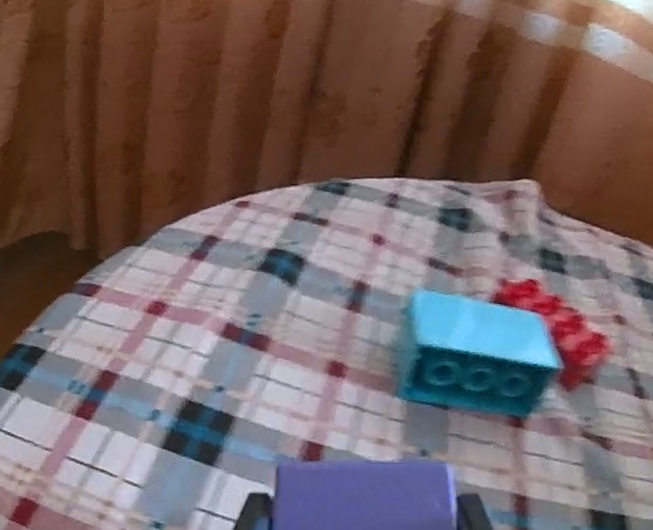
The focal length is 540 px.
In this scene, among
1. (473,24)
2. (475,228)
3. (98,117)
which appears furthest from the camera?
(98,117)

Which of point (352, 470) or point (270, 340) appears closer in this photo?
point (352, 470)

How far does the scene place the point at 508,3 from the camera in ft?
1.833

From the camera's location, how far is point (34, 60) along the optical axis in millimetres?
950

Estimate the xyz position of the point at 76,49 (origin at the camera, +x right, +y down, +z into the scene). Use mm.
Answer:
(-497, -453, 940)

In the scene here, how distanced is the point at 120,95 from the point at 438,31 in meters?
0.621

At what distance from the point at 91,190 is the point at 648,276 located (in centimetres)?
109.1

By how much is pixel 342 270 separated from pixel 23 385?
166 millimetres

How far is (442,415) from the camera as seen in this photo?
0.698ft

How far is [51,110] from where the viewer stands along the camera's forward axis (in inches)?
40.25

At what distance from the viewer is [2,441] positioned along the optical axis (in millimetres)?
153

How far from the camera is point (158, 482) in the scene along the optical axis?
15.8cm

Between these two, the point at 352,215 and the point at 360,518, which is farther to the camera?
the point at 352,215

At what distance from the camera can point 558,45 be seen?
0.528 metres

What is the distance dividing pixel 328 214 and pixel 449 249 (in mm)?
76

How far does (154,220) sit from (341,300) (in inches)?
31.86

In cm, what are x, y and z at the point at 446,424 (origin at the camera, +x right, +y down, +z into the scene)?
(4.9, 6.5, 20.9)

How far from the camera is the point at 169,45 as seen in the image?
2.679 ft

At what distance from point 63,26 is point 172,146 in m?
0.395

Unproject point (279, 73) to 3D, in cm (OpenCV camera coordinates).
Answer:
(-6.7, -26.9, 71.5)

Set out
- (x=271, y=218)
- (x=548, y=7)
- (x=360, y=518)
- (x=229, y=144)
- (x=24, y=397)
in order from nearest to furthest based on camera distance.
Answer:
(x=360, y=518), (x=24, y=397), (x=271, y=218), (x=548, y=7), (x=229, y=144)

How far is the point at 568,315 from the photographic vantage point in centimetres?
26.2

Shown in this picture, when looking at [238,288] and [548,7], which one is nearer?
[238,288]
